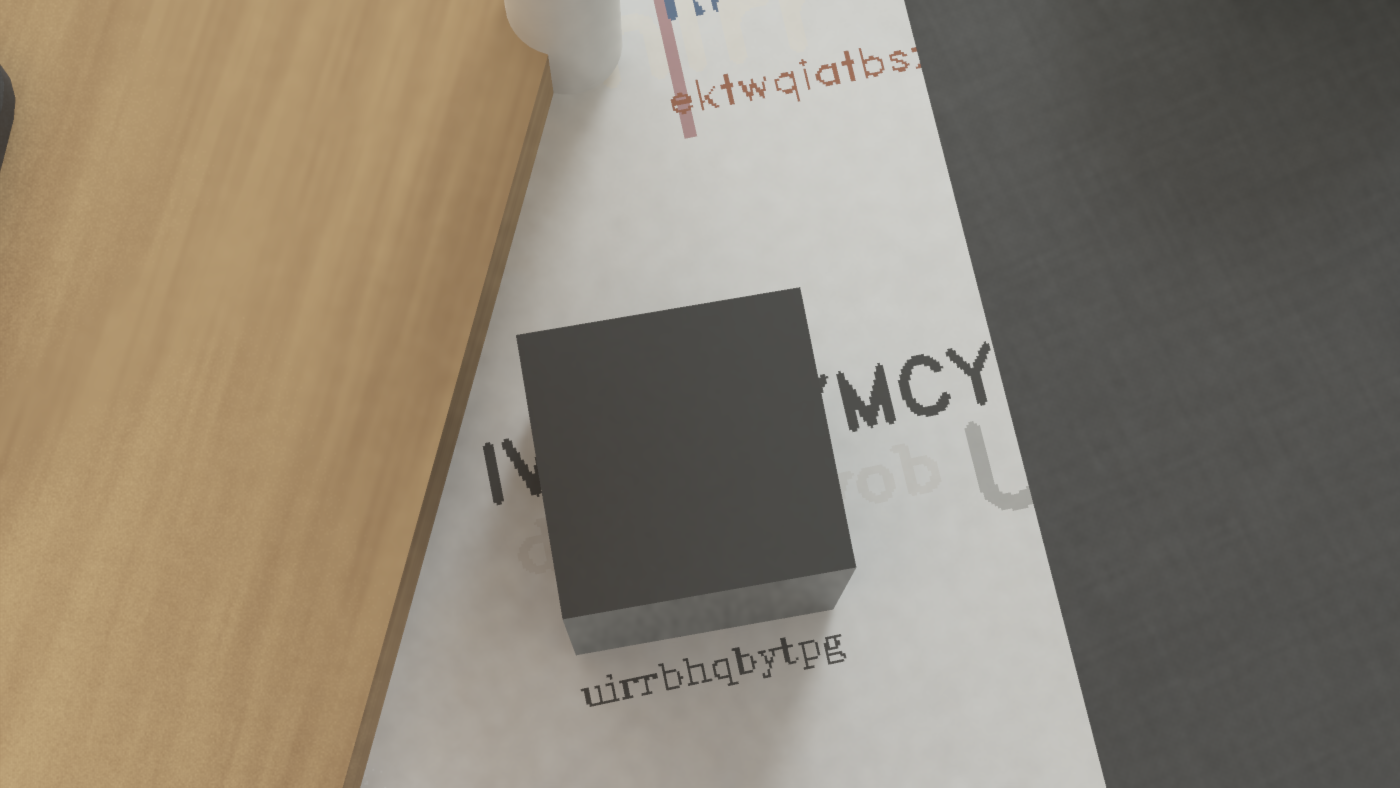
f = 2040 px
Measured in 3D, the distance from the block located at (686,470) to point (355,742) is 58 millimetres.
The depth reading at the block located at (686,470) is 252 millimetres.
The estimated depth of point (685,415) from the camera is 253 millimetres.
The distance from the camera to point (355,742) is 265 millimetres.
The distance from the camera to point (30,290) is 279 millimetres.
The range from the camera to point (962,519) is 288 millimetres.
